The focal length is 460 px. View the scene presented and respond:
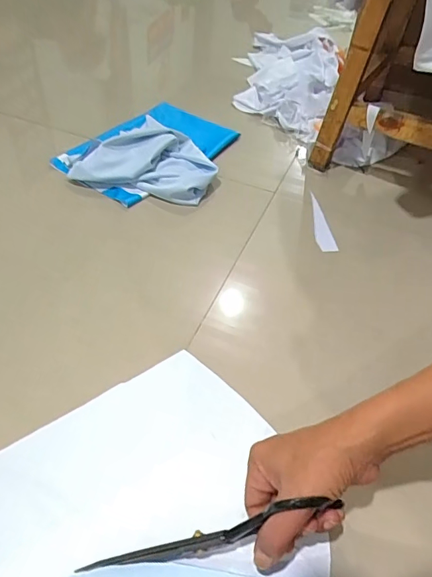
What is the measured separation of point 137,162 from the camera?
73.3 centimetres

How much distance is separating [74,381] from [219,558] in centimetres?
24.8

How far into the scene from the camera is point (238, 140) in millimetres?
856

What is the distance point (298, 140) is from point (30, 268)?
21.57 inches

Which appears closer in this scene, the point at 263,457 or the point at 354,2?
the point at 263,457

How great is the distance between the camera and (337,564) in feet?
1.32

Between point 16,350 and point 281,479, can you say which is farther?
point 16,350

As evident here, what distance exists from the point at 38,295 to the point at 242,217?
1.087 feet

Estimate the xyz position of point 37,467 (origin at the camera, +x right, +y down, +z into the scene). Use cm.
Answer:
(-17.0, 17.0, 43.6)

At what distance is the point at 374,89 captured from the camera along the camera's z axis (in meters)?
0.95

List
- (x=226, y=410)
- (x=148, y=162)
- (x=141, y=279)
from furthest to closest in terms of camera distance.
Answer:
(x=148, y=162), (x=141, y=279), (x=226, y=410)

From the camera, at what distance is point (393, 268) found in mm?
674

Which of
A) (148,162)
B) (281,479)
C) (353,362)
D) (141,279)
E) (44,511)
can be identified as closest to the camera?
(281,479)

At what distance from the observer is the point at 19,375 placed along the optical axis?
519 mm

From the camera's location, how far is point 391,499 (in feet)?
1.44

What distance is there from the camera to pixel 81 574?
37.9cm

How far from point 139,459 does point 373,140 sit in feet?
2.27

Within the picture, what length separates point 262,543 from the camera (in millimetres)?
364

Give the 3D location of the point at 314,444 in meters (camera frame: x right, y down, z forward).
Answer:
(0.080, 0.127, 0.375)

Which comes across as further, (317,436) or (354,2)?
(354,2)

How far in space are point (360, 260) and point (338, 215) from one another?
0.10m

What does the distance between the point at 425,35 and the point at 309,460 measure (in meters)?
0.47

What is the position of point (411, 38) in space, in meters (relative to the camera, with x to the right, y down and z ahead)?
(0.361, -0.461, 0.846)
